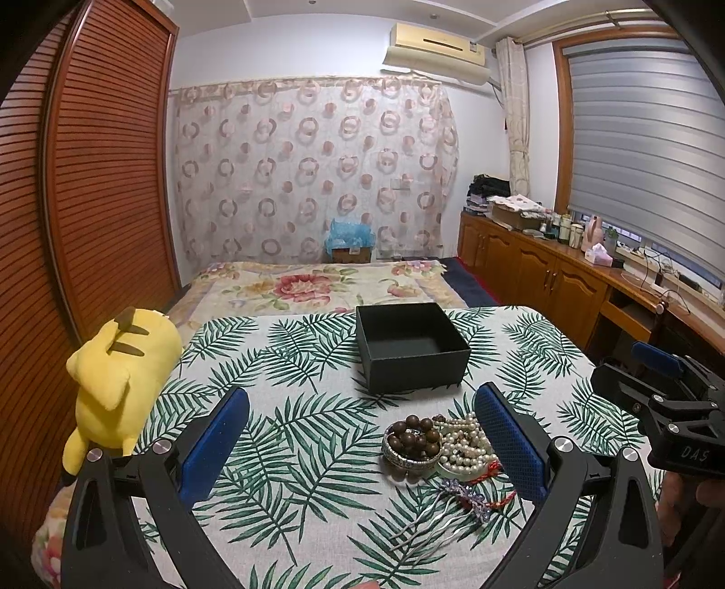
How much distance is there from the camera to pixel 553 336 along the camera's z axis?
445 mm

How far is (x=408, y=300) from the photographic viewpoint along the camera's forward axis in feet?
3.953

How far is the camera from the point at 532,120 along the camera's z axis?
5.148 feet

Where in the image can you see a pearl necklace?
(464,442)

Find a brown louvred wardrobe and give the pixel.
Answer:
(91,181)

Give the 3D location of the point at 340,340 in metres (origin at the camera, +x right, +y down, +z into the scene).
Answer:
(-0.035, 0.050, 0.436)

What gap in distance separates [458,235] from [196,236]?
7.465ft

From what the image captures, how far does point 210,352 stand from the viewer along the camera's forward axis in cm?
38.9

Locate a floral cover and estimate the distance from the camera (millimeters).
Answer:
(316, 282), 1335 millimeters

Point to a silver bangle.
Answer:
(408,461)

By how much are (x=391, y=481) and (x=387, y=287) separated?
44.49 inches

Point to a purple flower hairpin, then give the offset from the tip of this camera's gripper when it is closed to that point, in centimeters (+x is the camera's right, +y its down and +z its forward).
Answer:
(453,503), offset (8.5, 14.6, 7.1)

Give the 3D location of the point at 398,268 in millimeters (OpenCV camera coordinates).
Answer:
(200, -220, 1522)

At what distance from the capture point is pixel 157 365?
522 millimetres

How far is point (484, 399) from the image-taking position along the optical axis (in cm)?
10.0

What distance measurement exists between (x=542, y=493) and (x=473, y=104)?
8.868 feet

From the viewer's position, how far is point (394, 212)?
2.173m

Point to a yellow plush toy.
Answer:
(118,367)

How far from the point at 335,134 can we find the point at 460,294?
1.526 meters

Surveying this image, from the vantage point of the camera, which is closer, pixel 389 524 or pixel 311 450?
pixel 389 524

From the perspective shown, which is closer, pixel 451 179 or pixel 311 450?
pixel 311 450

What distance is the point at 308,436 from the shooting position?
274 millimetres

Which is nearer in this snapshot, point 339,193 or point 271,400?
point 271,400
